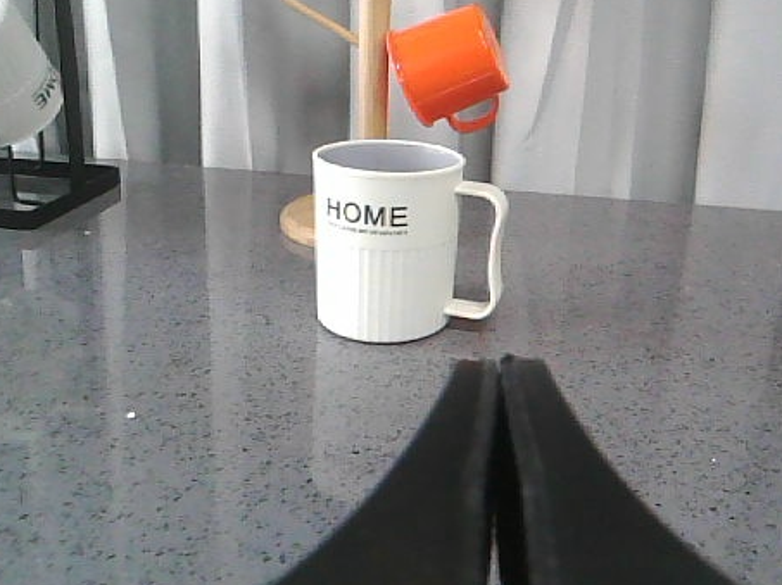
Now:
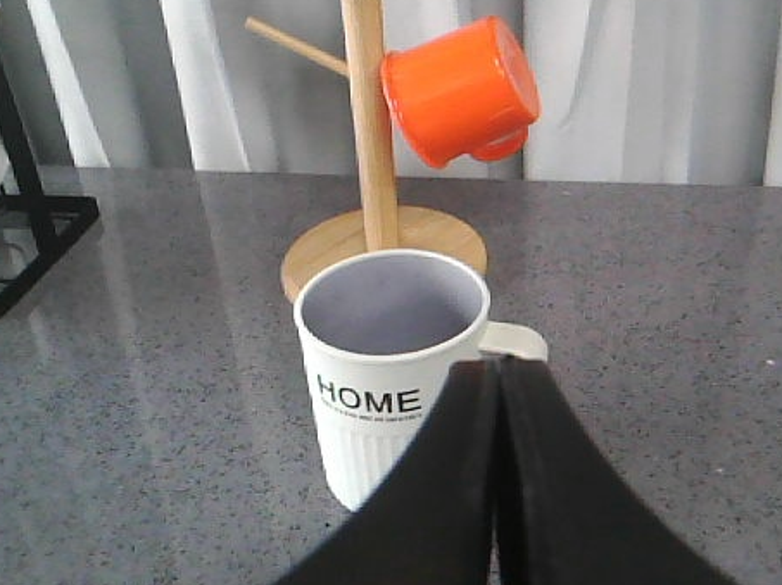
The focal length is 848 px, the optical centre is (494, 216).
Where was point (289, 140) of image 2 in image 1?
[288, 148]
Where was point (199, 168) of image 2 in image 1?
[206, 164]
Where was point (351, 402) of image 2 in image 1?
[353, 217]
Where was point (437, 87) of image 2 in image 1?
[430, 49]
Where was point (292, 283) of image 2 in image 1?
[291, 220]
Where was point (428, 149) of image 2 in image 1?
[420, 103]
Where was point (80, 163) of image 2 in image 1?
[100, 154]
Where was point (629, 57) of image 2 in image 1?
[584, 80]
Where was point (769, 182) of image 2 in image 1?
[698, 202]
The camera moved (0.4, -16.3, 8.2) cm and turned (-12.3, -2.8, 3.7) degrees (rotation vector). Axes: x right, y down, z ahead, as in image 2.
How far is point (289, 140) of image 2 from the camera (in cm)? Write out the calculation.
In image 1: (288, 148)
Lens distortion: small
With the camera's turn undone = (288, 148) rotated by (12.3, 2.8, -3.7) degrees = (314, -27)
Parallax in y = -27 - 140 = -167 px
Pixels from centre = -27 - 216 = -243 px
Depth = (focal length * move down - pixels from centre * move ahead) / parallax = (848 * (-16.3) - (-243) * 8.2) / (-167) = (-13822.4 - (-1992.6)) / (-167) = -11829.8 / (-167) = 70.8 cm
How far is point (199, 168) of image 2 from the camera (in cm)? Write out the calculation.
In image 1: (206, 164)
Lens distortion: small
With the camera's turn undone = (206, 164) rotated by (12.3, 2.8, -3.7) degrees = (234, -4)
Parallax in y = -4 - 168 = -172 px
Pixels from centre = -4 - 216 = -220 px
Depth = (focal length * move down - pixels from centre * move ahead) / parallax = (848 * (-16.3) - (-220) * 8.2) / (-172) = (-13822.4 - (-1804)) / (-172) = -12018.4 / (-172) = 69.9 cm
